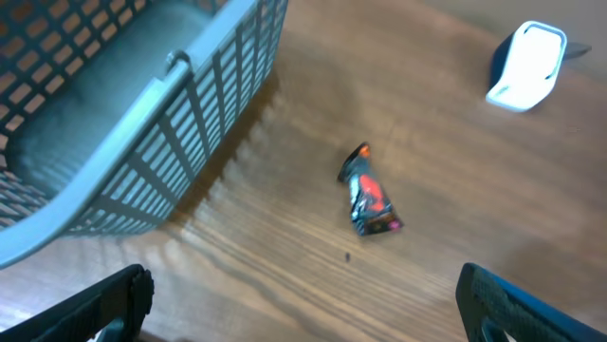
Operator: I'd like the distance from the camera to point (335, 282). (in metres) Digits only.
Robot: 0.436
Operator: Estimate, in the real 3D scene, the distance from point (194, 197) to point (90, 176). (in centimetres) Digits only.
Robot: 28.8
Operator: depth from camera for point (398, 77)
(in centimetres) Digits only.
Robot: 56.9
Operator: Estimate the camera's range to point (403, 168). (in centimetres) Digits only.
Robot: 50.8
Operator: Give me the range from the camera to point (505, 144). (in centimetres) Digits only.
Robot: 55.2
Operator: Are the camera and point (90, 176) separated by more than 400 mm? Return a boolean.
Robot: false
